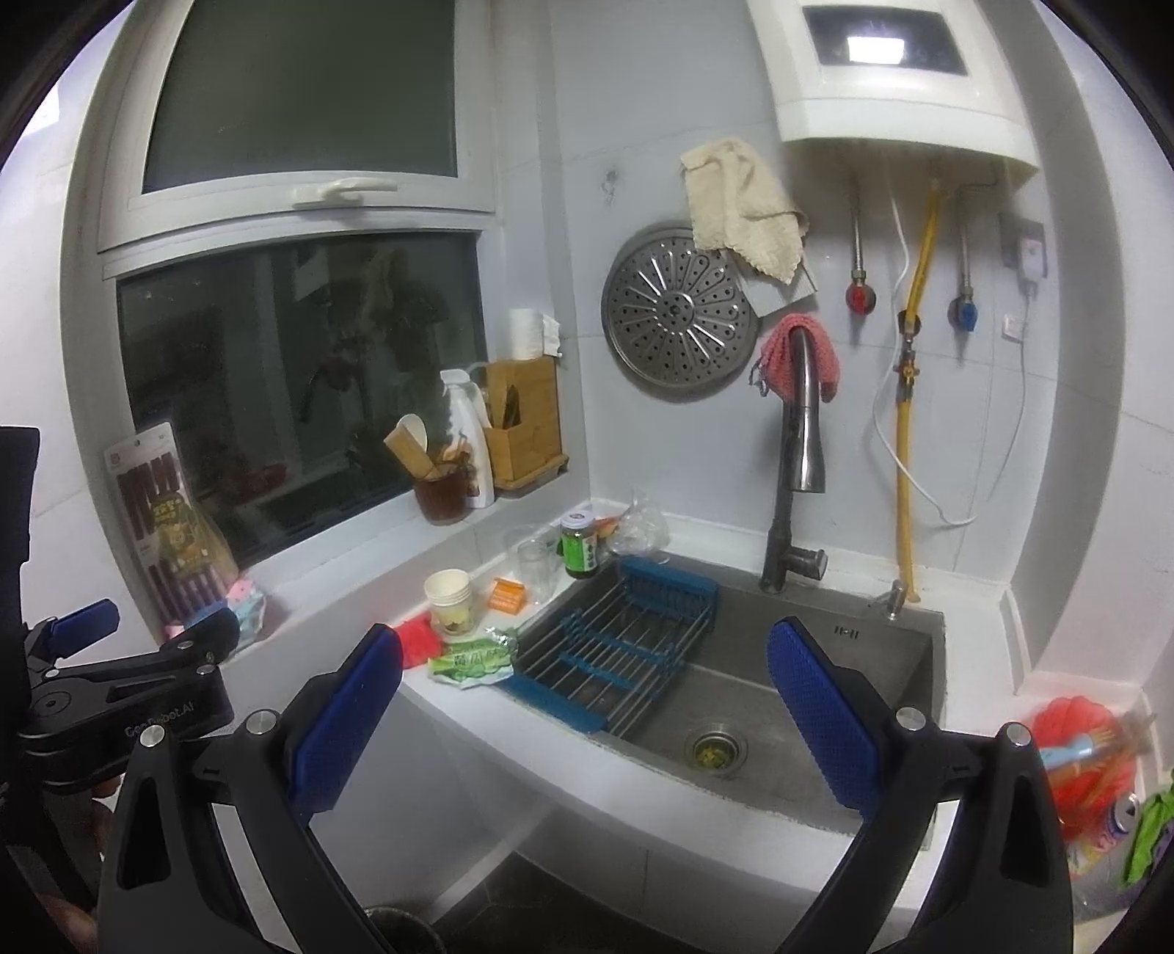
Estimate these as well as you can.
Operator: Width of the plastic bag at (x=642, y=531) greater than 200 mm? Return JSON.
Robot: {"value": false}
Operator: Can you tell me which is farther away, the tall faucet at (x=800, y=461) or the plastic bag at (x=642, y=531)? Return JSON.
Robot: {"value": "plastic bag"}
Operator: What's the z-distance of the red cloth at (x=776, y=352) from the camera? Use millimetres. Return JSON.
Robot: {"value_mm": 506}
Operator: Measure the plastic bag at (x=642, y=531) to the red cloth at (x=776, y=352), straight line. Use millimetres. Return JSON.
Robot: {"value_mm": 454}
